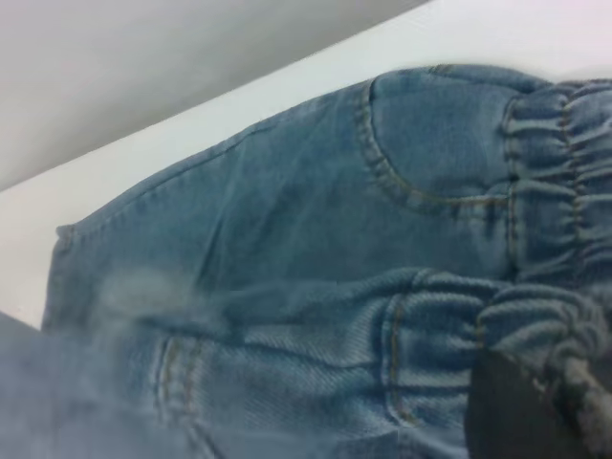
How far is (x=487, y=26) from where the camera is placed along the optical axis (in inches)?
11.54

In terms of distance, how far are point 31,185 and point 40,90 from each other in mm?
211

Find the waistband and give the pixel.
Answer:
(564,354)

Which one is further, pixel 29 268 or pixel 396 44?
pixel 29 268

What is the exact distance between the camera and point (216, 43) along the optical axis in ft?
1.458

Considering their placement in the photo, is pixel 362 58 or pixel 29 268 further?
pixel 29 268

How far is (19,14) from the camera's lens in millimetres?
410

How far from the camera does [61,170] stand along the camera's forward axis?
642 mm

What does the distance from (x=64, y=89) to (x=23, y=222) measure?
23.3 cm

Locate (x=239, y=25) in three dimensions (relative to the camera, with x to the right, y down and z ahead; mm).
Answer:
(-44, -152, 425)

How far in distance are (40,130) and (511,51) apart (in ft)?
1.554

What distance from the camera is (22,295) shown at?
62.9 cm

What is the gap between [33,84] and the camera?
1.651ft

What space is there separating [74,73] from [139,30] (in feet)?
0.294

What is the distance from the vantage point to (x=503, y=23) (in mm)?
287

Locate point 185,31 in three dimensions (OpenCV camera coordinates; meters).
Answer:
(-0.085, -0.150, 0.432)

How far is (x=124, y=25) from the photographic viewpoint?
426mm
